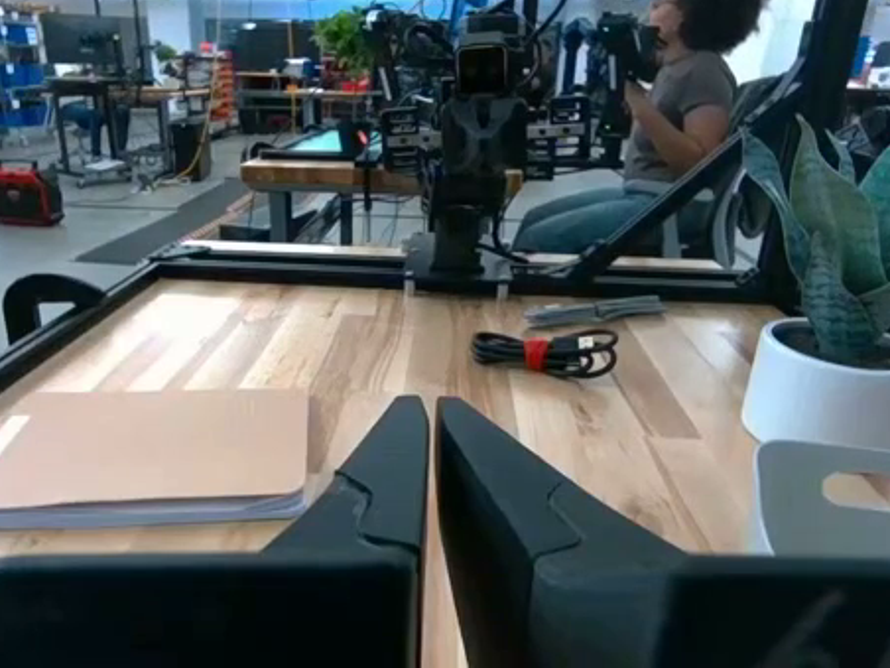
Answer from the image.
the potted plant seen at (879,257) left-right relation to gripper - right
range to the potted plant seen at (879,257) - 388 millimeters
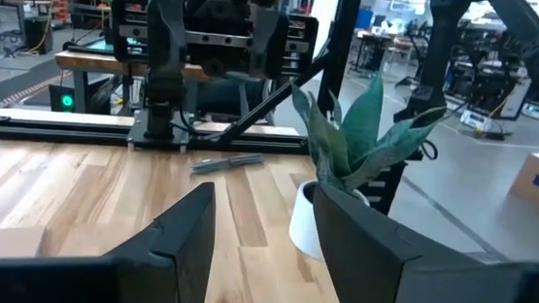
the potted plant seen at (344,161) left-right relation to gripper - right
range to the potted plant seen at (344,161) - 384 millimeters
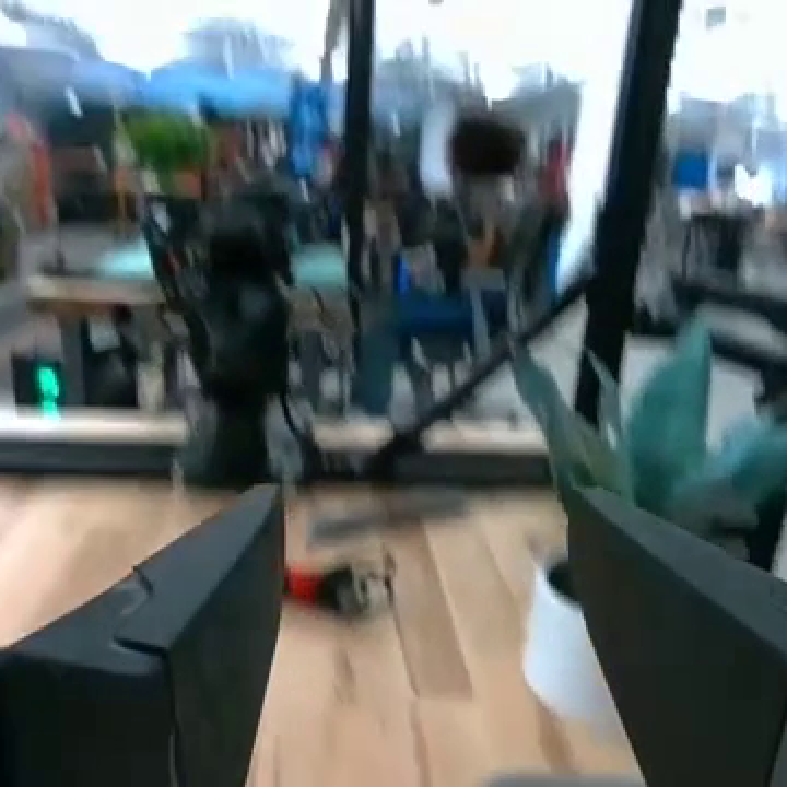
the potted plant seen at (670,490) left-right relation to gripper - right
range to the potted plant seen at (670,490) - 427 millimeters
